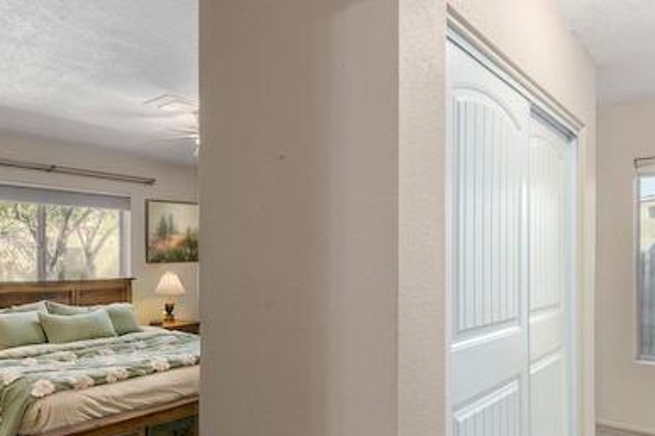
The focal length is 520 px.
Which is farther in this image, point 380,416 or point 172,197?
point 172,197

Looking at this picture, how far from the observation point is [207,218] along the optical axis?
1.84 m

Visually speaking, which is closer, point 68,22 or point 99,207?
point 68,22

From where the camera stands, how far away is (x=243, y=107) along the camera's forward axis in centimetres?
176

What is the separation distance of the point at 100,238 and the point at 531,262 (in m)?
4.60

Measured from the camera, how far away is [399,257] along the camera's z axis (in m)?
1.38

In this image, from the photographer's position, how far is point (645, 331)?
3874 millimetres

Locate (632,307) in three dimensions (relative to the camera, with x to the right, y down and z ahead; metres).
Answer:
(2.26, 0.68, 3.87)

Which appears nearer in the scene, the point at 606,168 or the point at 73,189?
the point at 606,168

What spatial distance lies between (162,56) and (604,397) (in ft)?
12.9

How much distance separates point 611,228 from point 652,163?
0.53 m

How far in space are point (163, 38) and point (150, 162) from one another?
334 cm

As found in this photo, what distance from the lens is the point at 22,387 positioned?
2.74 metres

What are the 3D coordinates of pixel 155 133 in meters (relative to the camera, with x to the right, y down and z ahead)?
(-1.59, -0.77, 4.85)

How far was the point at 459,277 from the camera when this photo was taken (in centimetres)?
174

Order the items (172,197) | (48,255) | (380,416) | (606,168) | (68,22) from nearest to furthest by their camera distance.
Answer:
(380,416)
(68,22)
(606,168)
(48,255)
(172,197)

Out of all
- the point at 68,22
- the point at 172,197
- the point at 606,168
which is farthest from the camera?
the point at 172,197

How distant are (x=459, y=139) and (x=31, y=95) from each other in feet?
10.7

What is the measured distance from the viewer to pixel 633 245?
3.92 m

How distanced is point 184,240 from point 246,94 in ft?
15.7

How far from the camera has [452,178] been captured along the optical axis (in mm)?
1720

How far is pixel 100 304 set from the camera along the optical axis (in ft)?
17.3

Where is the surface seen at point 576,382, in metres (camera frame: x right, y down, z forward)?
(1.42, 0.94, 2.94)
